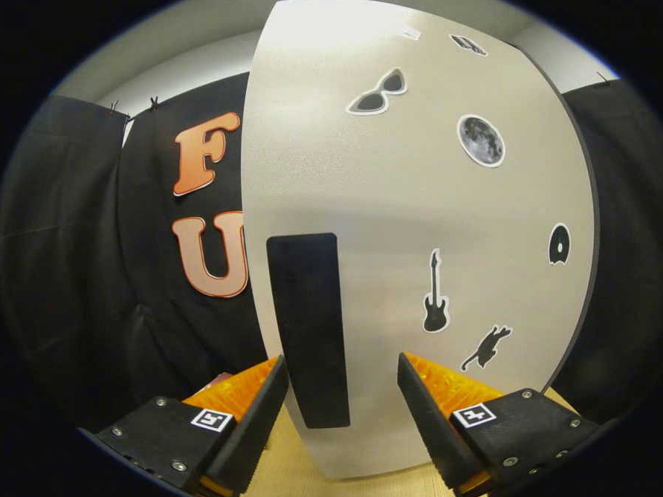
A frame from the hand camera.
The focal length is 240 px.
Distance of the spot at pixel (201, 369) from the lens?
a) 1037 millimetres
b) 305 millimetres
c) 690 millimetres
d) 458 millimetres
c
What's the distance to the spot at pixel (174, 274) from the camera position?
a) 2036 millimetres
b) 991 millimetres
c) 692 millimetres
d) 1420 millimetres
c
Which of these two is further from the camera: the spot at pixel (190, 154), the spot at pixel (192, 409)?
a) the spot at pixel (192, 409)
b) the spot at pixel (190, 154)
b
